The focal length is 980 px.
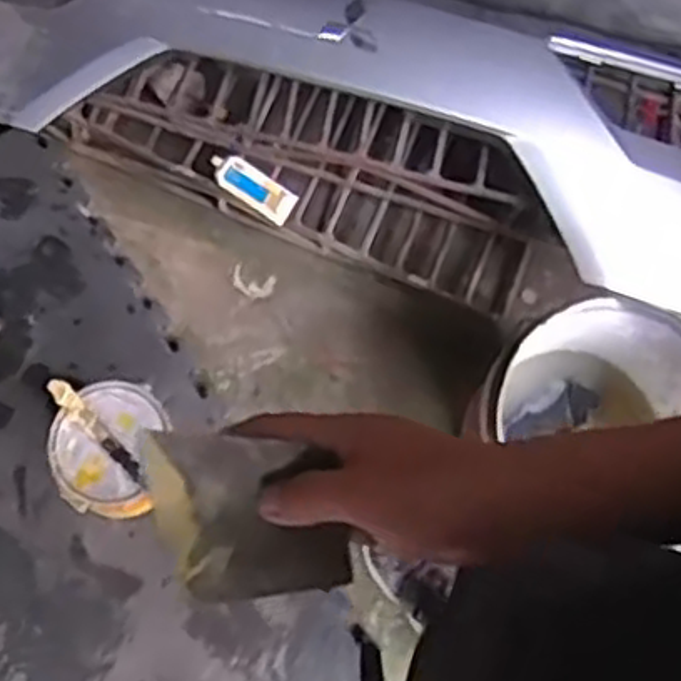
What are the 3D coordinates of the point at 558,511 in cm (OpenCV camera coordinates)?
(9.6, 7.4, 46.9)

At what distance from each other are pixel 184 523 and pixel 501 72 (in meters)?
1.020

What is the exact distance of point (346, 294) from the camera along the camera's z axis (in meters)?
1.539

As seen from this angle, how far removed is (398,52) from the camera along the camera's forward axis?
4.460 feet

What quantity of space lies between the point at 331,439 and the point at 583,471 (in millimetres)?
115

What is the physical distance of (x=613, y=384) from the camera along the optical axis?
1448mm

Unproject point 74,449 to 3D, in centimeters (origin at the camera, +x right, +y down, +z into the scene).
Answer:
(-34.2, 13.7, 126.8)

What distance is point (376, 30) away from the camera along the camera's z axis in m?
1.364

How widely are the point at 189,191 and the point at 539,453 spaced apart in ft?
3.797

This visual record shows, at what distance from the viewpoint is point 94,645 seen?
137.3 centimetres

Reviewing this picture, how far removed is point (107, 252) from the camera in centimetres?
150.4

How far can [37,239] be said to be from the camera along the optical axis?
1491 mm

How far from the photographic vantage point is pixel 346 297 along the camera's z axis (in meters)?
1.540

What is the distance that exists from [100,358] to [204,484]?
1032 mm

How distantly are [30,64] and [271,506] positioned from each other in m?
1.085

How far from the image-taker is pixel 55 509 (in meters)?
1.403

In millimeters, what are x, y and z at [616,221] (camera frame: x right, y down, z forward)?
(393, -176, 1441)
